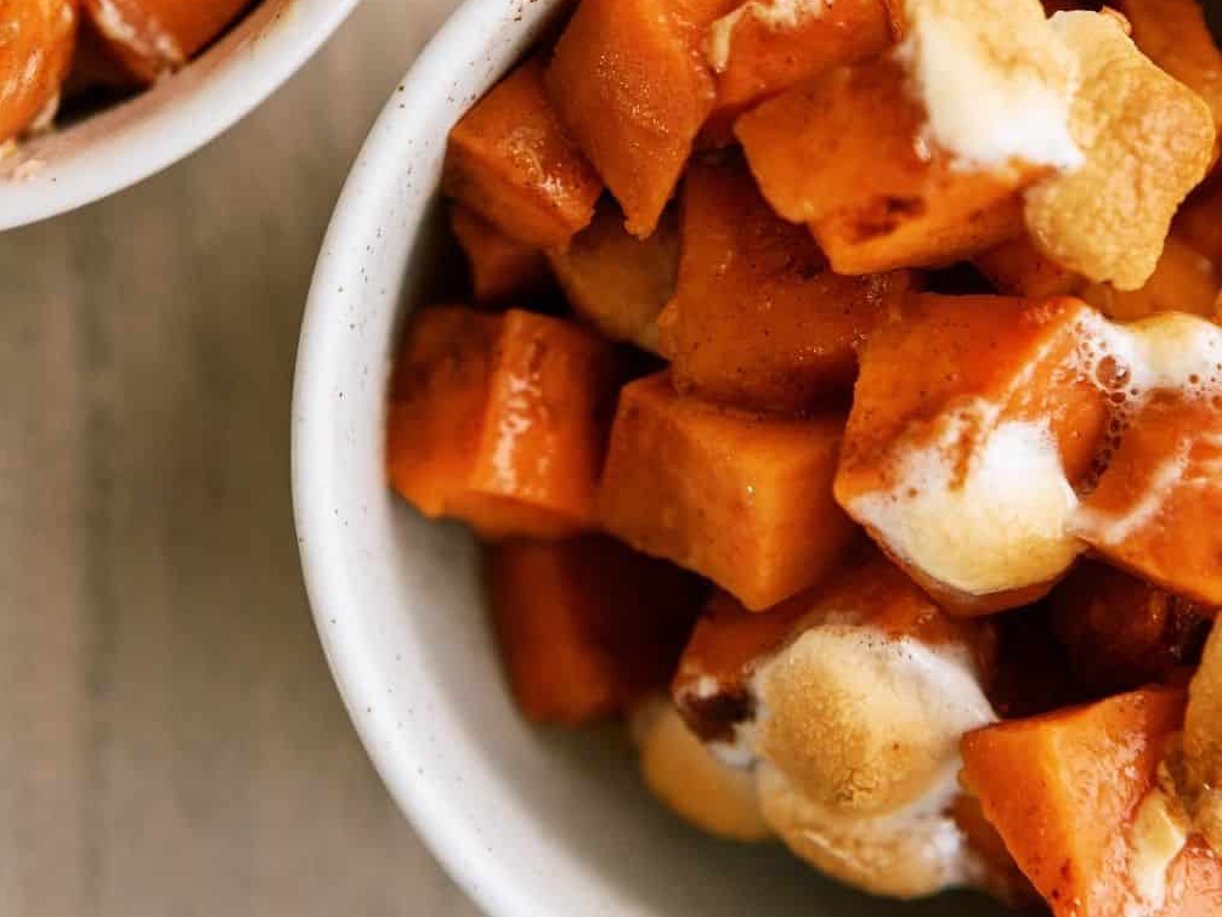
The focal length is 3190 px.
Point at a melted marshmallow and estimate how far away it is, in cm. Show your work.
Location: (978, 502)
Endpoints: (853, 499), (1074, 504)
Apparent size = sqrt((1074 - 853)**2 + (504 - 499)**2) = 221 px
True size ~ 1.6 cm
Depth = focal length * true size / apparent size = 3190 * 1.6 / 221 = 23.1 cm
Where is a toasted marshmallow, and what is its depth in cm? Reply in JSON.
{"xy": [984, 58], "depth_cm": 23.1}
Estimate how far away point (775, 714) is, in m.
0.248
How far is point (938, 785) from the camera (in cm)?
24.9
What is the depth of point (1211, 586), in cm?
23.3
